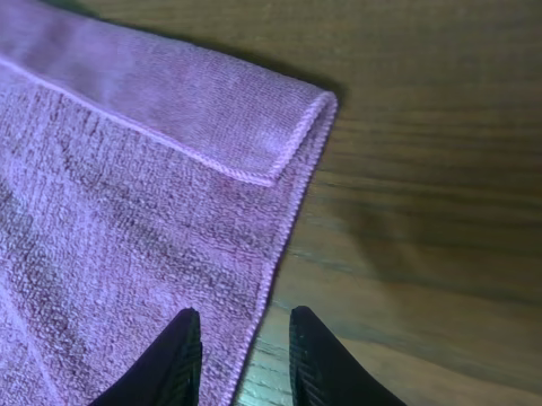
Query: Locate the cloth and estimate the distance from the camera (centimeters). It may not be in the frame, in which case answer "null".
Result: (x=52, y=203), 20.4 centimetres
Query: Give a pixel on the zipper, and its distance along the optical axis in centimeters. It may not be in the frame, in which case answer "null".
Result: null
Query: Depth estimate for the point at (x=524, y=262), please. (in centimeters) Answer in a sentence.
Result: The depth is 14.5 centimetres.
